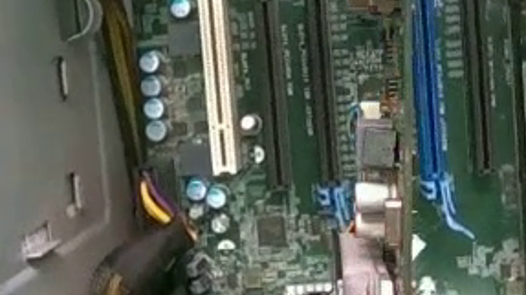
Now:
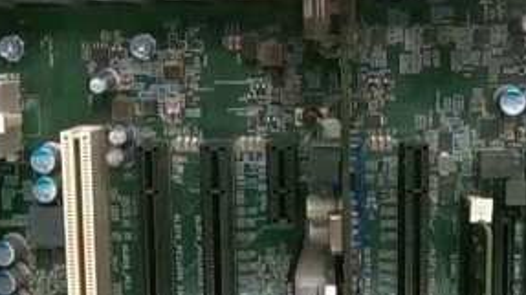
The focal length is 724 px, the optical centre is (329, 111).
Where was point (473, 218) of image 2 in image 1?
out of view
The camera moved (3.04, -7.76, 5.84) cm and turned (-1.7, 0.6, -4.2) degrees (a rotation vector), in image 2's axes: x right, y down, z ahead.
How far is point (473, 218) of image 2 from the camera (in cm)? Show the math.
Match in image 1: out of view, so can't triangulate
Depth by eye: about 21.0 cm
